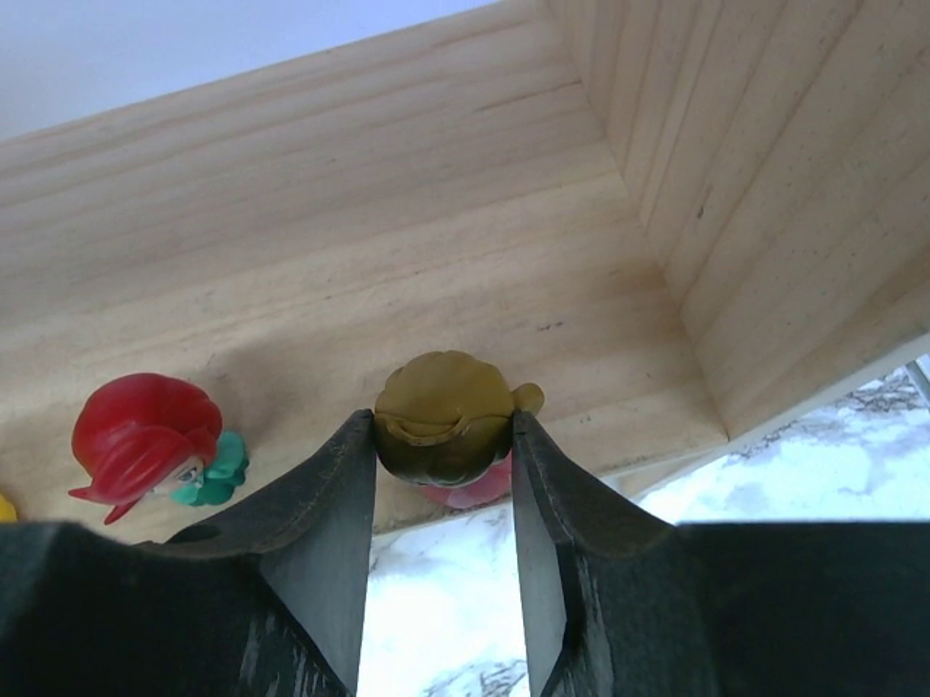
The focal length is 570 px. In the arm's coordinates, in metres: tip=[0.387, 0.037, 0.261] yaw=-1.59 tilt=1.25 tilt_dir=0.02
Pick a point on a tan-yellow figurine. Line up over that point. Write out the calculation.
Tan-yellow figurine: at (446, 405)
Where the gripper would land: (445, 426)
Gap right in the image: about 0.004 m
Gap up in the image: about -0.002 m
Image right, in the arm's axes = (cos(yaw), sin(yaw)) = (cos(-1.59), sin(-1.59)) = (-0.019, -1.000)
Image up, in the arm's axes = (-sin(yaw), cos(yaw)) = (1.000, -0.019)
Move = gap right * image right + gap up * image up = 0.004 * (-0.019, -1.000) + (-0.002) * (1.000, -0.019) = (-0.002, -0.004) m
Goal = tip + move = (0.387, 0.037) + (-0.002, -0.004) = (0.385, 0.033) m
Length of the move = sqrt((-0.002)^2 + (-0.004)^2) = 0.004 m
Already lined up (within 0.02 m)? 0.004 < 0.02, so yes
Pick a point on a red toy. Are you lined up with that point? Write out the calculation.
Red toy: at (147, 431)
Where the gripper would land: (445, 426)
Gap right in the image: about -0.072 m
Gap up in the image: about -0.003 m
Image right, in the arm's axes = (cos(yaw), sin(yaw)) = (cos(-1.59), sin(-1.59)) = (-0.019, -1.000)
Image up, in the arm's axes = (-sin(yaw), cos(yaw)) = (1.000, -0.019)
Move = gap right * image right + gap up * image up = -0.072 * (-0.019, -1.000) + (-0.003) * (1.000, -0.019) = (-0.002, 0.072) m
Goal = tip + move = (0.387, 0.037) + (-0.002, 0.072) = (0.385, 0.109) m
Length of the move = sqrt((-0.002)^2 + 0.072^2) = 0.072 m
Lined up (within 0.02 m)? 0.072 >= 0.02, so no
